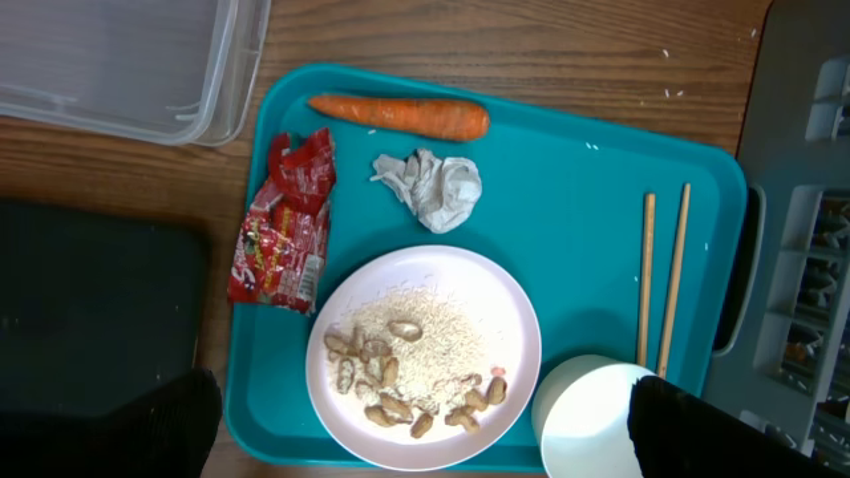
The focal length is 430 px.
Prompt: In the photo, which way is toward the orange carrot for the gripper, vertically speaking?
Response: up

Prompt: Out of the red wrapper and the white bowl near x=579, y=409, which is farther from where the gripper's fingertips are?
Response: the white bowl

Prompt: For the white bowl near x=579, y=409, the stationary target, which direction must the white plate near x=446, y=270 be moved horizontally in the image?
Response: right

Prompt: Moving left or right — which one takes the gripper toward the orange carrot?
Response: right

Prompt: in the photo, does the white bowl near x=579, y=409 have to go down or up to get to the white plate near x=446, y=270?
Response: up

